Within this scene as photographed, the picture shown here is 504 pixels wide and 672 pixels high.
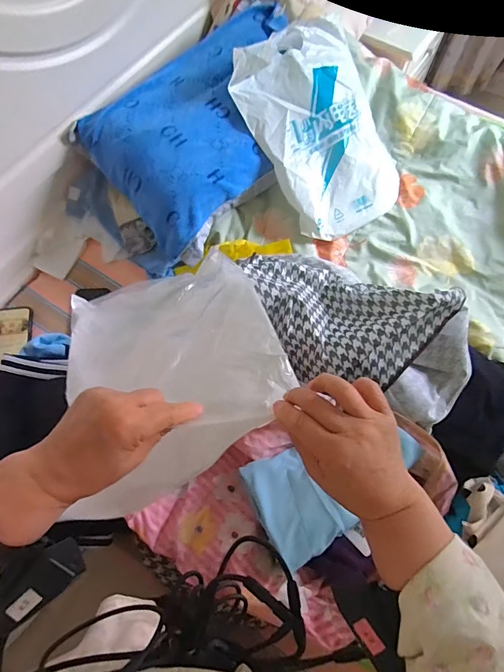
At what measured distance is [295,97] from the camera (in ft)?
2.718

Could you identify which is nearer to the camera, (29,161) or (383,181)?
(29,161)

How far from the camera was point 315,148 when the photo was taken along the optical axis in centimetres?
84.4

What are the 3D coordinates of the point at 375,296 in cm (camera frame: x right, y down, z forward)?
(21.3, -6.9, 68.0)

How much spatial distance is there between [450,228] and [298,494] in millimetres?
682

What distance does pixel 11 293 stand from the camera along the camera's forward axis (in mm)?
890

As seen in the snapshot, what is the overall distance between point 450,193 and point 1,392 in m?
1.052

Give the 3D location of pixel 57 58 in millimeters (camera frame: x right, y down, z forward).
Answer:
(-340, -487, 690)

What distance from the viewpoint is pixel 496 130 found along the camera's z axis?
3.136 feet

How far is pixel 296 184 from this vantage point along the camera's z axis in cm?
82.2

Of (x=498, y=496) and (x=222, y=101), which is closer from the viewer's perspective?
(x=498, y=496)

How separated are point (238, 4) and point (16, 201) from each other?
0.673 meters

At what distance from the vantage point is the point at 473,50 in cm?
146.3

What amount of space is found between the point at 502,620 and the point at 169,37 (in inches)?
43.95

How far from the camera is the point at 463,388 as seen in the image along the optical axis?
675 mm

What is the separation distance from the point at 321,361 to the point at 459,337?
256 mm

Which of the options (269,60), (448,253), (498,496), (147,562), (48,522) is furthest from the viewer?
(448,253)

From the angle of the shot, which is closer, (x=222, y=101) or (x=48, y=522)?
(x=48, y=522)

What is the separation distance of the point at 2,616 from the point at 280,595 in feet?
1.343

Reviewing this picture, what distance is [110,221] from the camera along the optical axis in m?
0.916

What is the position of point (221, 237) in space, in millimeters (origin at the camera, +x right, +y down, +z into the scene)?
(-68, -216, 866)

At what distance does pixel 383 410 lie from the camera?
313 millimetres

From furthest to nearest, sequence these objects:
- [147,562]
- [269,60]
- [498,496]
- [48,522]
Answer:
[269,60]
[147,562]
[498,496]
[48,522]
